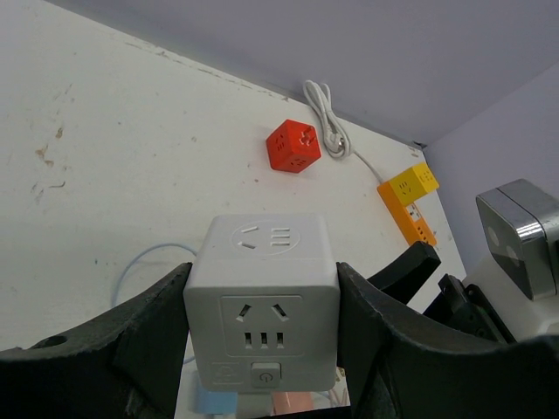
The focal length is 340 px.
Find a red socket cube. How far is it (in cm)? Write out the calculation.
Pixel: (293, 147)
Endpoints: (287, 119), (298, 172)
Apparent span = √((298 − 287)² + (172 − 119)²) = 54 px
True span ≈ 8.5 cm
Distance from the camera = focal length × true span / apparent span = 340 × 8.5 / 54 = 53.5 cm
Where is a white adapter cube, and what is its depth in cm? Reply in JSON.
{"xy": [263, 290], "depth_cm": 12.2}
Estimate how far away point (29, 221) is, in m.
0.325
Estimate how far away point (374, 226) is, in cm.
63.8
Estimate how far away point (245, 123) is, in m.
0.556
